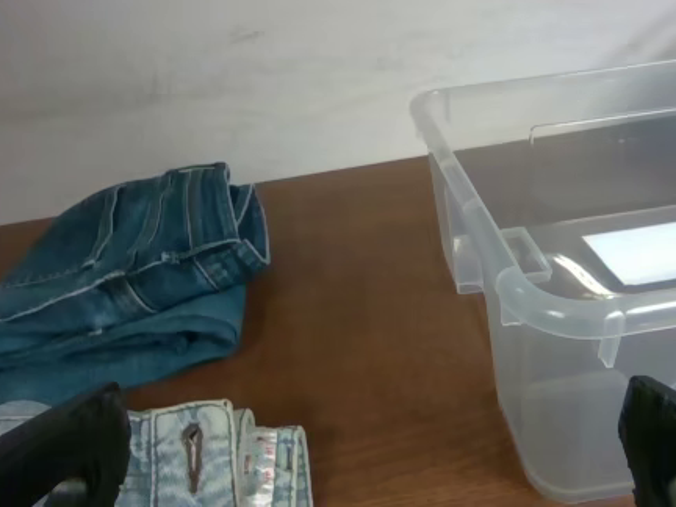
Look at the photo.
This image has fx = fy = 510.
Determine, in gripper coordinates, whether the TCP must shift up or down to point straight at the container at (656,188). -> Move the gripper down.
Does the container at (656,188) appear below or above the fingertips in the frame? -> In the frame, the container at (656,188) is above the fingertips.
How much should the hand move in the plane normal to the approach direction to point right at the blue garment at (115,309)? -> It's 18 centimetres left and 13 centimetres down.
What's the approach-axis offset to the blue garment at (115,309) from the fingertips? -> Close to 21 centimetres.
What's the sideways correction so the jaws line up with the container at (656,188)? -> About 24 centimetres right, I think.
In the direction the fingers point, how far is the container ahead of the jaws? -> 34 centimetres in the pointing direction.
